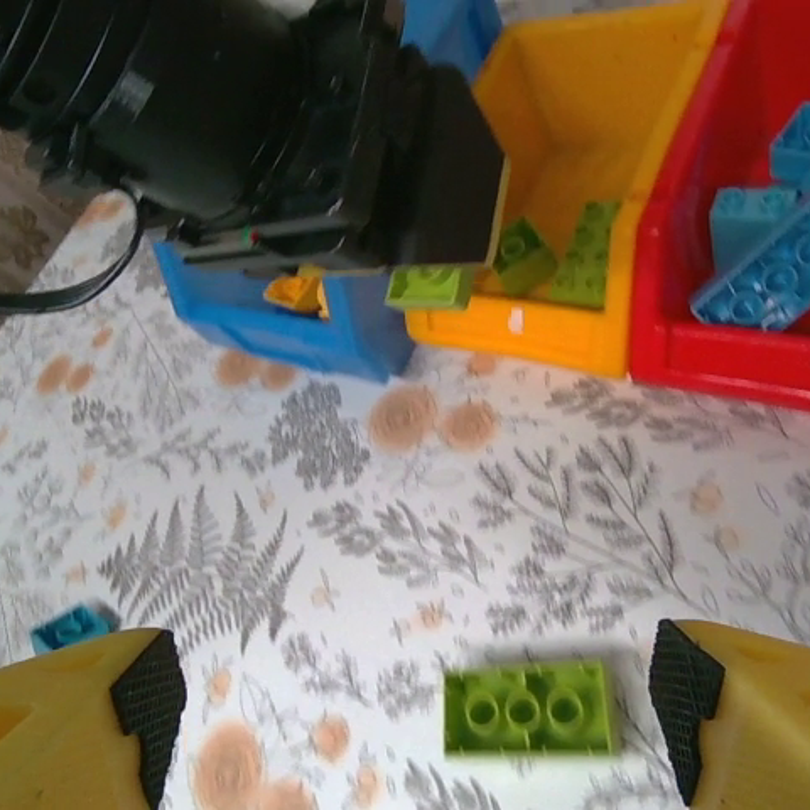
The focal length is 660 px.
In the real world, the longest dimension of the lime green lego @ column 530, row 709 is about 6.5 centimetres.
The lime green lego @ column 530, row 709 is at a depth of 24.7 centimetres.
